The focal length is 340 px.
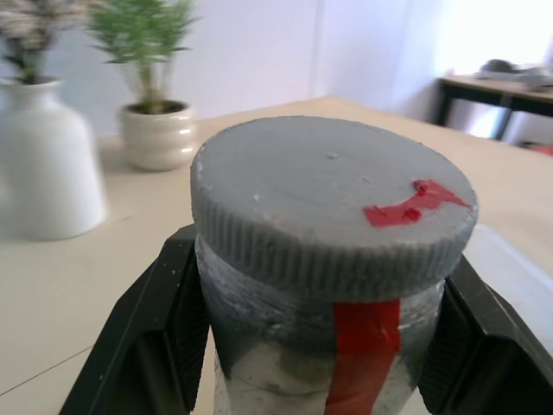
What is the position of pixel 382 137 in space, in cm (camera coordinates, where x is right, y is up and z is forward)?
(2.3, 1.5, 7.4)

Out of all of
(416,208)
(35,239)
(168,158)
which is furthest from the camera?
(168,158)

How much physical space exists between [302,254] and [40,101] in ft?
1.047

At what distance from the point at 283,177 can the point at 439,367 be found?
0.050 meters

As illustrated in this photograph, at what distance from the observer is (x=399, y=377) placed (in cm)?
6.4

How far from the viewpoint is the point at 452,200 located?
0.059 meters

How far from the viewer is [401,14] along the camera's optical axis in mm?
868

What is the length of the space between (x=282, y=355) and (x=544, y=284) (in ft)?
1.025

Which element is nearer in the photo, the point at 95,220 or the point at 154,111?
the point at 95,220

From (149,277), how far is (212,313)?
14mm

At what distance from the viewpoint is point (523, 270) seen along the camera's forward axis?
29.2 centimetres

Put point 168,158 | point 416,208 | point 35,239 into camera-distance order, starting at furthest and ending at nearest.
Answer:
point 168,158
point 35,239
point 416,208

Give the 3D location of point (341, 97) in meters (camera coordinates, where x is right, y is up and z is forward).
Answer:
(0.168, 0.283, 0.868)

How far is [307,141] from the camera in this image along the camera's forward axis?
6.9 centimetres

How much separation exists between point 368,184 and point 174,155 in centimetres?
42.0

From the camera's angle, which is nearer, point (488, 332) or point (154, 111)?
point (488, 332)

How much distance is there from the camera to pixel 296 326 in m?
0.057

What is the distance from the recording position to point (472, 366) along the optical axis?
0.061 m

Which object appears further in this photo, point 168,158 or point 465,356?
point 168,158

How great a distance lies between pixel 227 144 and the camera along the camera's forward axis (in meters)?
0.065

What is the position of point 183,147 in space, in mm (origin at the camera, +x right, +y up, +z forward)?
(-123, 81, 454)

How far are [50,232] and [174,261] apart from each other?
294 mm

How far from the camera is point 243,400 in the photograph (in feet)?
0.235
